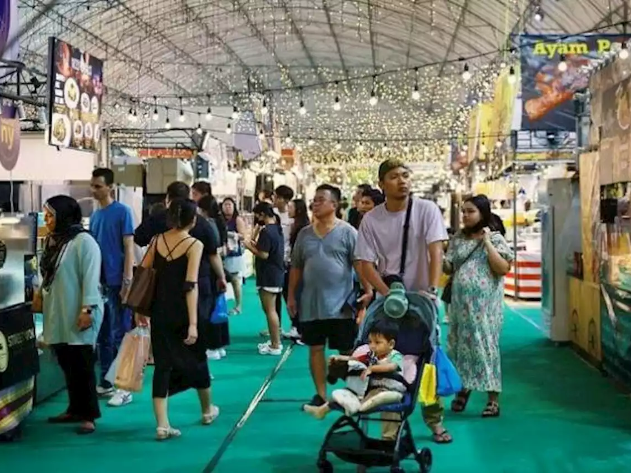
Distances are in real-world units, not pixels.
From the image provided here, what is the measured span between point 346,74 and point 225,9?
12208 millimetres

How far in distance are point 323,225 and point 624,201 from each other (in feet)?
8.46

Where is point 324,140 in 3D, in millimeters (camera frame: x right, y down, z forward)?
(381, -4261, 41968)

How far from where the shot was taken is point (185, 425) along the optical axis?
225 inches

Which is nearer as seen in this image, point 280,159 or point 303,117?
point 280,159

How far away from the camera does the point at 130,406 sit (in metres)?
6.33

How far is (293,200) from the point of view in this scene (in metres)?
9.31

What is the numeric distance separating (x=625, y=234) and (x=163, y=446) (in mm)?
3721

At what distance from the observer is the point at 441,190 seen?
41.4 meters

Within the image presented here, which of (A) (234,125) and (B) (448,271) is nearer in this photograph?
(B) (448,271)

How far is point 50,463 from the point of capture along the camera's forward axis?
492 centimetres

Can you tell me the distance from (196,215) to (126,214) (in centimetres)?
102

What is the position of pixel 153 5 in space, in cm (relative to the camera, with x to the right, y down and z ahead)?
(-470, -669, 2747)

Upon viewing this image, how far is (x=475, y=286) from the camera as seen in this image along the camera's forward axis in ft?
19.4

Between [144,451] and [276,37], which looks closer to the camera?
[144,451]

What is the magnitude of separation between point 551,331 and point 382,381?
16.7ft

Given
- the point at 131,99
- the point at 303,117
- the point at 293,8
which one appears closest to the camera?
the point at 131,99

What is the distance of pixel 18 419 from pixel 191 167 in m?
10.1

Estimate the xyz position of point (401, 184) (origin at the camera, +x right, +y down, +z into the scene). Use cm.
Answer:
(45, -27, 497)

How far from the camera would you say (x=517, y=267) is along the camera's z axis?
13585 millimetres

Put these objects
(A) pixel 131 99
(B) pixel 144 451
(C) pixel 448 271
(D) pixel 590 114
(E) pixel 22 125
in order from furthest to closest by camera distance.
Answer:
(A) pixel 131 99
(E) pixel 22 125
(D) pixel 590 114
(C) pixel 448 271
(B) pixel 144 451

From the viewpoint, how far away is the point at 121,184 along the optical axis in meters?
13.3

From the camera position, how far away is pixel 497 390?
5.90 meters
